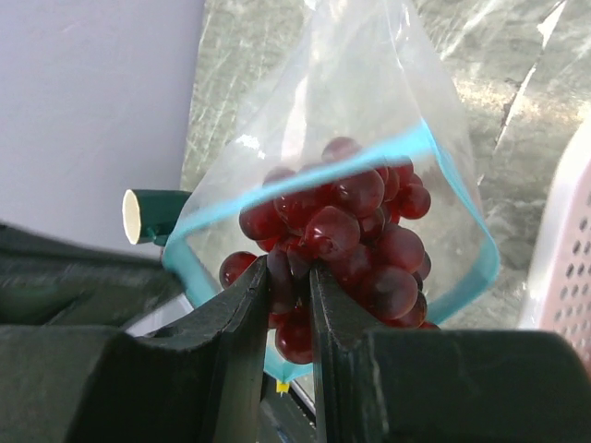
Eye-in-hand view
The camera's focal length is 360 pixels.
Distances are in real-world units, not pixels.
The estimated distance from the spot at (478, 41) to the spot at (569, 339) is 20 centimetres.
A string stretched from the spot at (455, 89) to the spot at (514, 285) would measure 15 centimetres.
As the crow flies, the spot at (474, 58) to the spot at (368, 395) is 29 centimetres.
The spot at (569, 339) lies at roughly 19 centimetres from the camera.
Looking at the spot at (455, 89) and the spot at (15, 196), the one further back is the spot at (15, 196).
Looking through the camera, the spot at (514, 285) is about 25 centimetres away.
